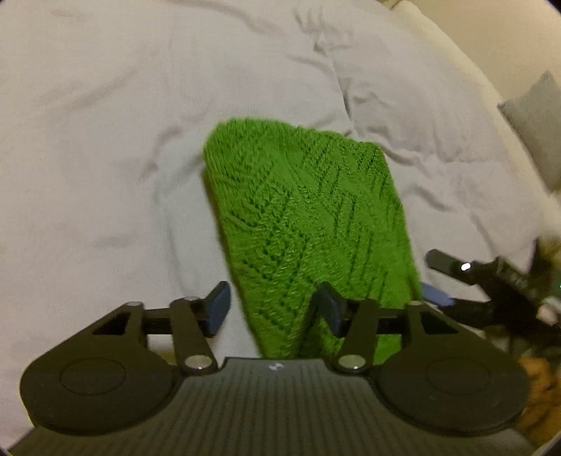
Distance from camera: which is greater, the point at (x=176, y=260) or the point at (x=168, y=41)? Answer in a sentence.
In terms of distance to the camera, between the point at (x=176, y=260) and the point at (x=168, y=41) the larger belongs to the point at (x=168, y=41).
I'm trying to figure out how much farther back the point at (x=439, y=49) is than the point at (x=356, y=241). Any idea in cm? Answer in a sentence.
The point at (x=439, y=49) sits deeper in the scene than the point at (x=356, y=241), by 60.4 centimetres.
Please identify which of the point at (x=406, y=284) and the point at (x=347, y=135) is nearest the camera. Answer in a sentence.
Between the point at (x=406, y=284) and the point at (x=347, y=135), the lens is nearest to the point at (x=406, y=284).
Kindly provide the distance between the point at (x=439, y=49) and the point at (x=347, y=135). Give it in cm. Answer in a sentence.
As the crow flies, the point at (x=439, y=49) to the point at (x=347, y=135) is 99.7 centimetres.
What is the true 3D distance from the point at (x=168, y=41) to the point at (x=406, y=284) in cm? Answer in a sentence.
The distance from the point at (x=168, y=41) to the point at (x=406, y=284) is 45.9 centimetres.
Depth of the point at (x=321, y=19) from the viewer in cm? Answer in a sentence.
The distance from the camera to the point at (x=321, y=19) is 50.3 centimetres.
